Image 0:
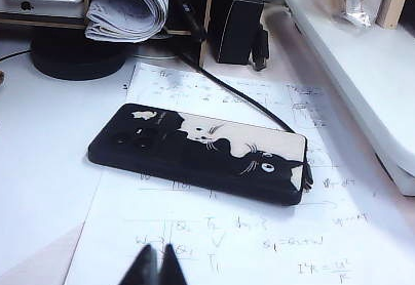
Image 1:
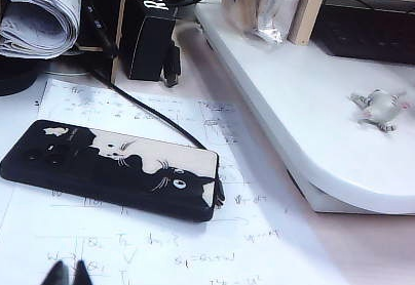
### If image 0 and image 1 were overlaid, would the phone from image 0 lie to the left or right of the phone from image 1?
right

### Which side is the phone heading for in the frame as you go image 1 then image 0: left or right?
right

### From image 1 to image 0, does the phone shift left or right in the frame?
right

